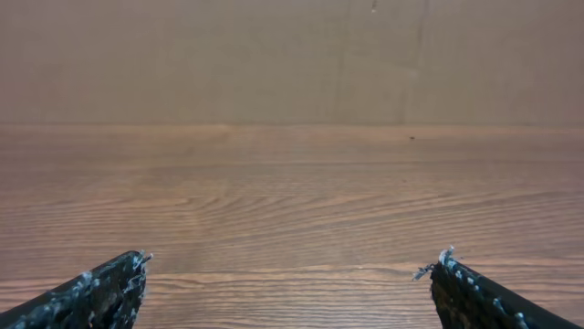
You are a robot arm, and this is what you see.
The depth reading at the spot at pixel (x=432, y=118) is 648 millimetres.
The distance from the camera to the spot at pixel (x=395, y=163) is 498 millimetres.
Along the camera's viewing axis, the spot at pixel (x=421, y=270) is 304 millimetres out.
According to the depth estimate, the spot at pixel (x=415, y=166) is 491 millimetres from the camera.
